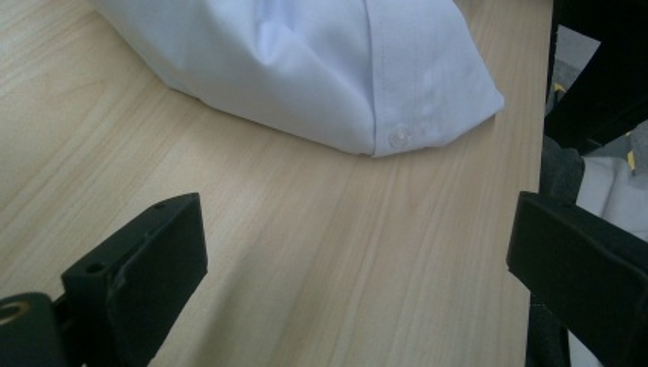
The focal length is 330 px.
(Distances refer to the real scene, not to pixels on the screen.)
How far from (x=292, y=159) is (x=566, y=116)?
0.422 m

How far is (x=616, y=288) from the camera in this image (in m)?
0.064

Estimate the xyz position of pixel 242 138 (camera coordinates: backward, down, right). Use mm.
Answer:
(-167, -23, -41)

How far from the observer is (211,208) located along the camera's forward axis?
0.484 feet

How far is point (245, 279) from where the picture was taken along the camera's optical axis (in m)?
0.138

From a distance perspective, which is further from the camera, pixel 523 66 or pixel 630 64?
pixel 630 64

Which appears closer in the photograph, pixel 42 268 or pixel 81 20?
pixel 42 268

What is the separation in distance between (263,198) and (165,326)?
0.284 feet

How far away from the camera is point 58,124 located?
0.148 m

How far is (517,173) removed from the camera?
20.1 cm

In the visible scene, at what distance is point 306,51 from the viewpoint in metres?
0.127

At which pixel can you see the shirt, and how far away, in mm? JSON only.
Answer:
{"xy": [321, 69], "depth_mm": 131}

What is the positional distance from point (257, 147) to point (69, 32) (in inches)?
4.50

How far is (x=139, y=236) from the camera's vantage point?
2.67 inches

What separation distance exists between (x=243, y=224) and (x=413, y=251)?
0.268 feet

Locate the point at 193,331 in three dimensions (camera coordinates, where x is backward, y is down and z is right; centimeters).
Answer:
(-12.5, 5.6, -5.0)

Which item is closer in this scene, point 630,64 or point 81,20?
point 81,20

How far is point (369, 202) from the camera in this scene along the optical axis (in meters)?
0.167
